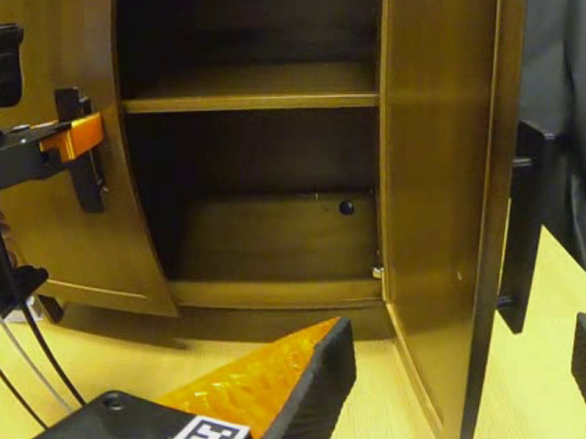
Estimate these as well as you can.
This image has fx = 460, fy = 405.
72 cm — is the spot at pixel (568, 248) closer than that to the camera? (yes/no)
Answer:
No
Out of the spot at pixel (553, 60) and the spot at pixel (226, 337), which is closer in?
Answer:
The spot at pixel (226, 337)
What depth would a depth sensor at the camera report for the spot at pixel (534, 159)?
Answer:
18.4 cm
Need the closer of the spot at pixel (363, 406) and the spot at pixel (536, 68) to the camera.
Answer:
The spot at pixel (363, 406)
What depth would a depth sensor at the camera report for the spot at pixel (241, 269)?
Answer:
64.0 cm
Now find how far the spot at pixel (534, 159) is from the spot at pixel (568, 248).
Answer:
107.2 cm
